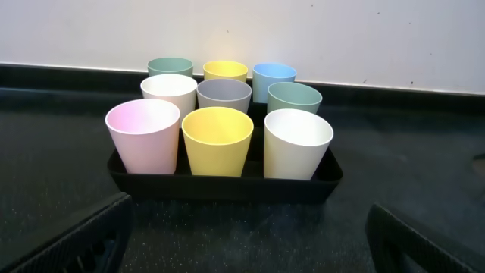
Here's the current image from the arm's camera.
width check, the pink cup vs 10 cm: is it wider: nope
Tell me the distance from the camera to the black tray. The range from the camera to the black tray is 28.1 cm.
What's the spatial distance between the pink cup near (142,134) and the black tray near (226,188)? The vector from the pink cup to the black tray has a length of 10.9 cm.
